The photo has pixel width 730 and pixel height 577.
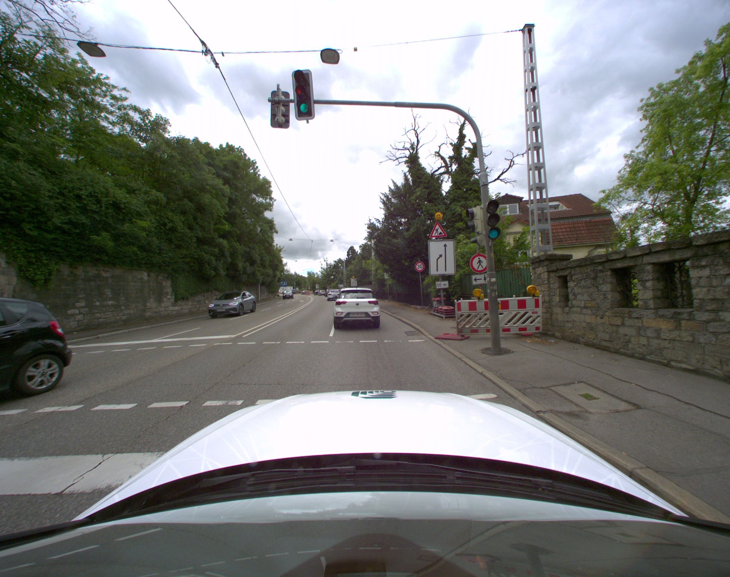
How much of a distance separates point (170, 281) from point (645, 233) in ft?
80.8

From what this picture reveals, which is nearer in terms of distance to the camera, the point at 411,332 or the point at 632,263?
the point at 632,263

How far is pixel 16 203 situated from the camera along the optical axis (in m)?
9.06

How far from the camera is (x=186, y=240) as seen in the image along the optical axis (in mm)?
18204

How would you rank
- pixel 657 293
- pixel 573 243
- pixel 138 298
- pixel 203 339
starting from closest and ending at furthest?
pixel 657 293 < pixel 203 339 < pixel 138 298 < pixel 573 243

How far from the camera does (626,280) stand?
519 centimetres

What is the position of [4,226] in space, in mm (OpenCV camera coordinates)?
(-12328, -2019, 9217)

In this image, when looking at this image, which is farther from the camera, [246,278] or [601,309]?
[246,278]

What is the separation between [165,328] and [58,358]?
30.7 feet

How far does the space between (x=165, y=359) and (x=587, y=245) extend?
25.9 meters

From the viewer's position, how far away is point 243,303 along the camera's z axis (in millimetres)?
18223

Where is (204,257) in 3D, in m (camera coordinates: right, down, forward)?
(-11.84, -2.07, 19.51)

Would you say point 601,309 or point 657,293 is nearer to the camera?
point 657,293

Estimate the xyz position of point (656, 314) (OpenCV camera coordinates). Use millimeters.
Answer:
(4544, 433, 4335)

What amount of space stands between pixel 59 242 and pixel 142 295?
5113mm

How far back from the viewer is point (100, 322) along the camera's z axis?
5.43 metres

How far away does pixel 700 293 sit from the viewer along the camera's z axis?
3.75 meters

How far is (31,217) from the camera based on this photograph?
9549mm

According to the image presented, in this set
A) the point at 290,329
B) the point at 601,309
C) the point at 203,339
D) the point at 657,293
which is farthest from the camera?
the point at 290,329

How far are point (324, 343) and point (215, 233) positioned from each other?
19.3 metres

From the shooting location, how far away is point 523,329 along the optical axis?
23.5 ft

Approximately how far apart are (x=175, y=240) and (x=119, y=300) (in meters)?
4.73

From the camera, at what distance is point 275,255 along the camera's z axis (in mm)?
43247
